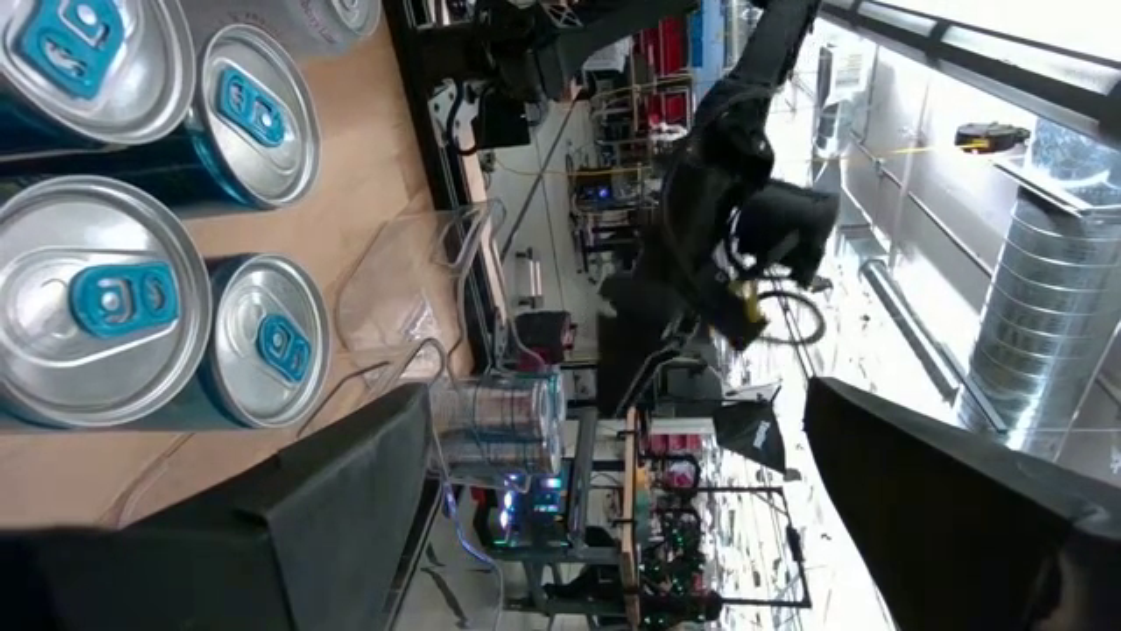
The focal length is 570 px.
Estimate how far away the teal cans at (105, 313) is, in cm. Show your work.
Actual size ≈ 5.2 cm
Opposite edges: (105, 179), (105, 426)
Size in pixels = 426 - 179 = 247 px
Distance from the camera = focal length · actual size / size in pixels = 570 · 5.2 / 247 = 12.0 cm
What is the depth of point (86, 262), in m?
0.12
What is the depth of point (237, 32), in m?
0.16
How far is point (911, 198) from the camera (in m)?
3.51
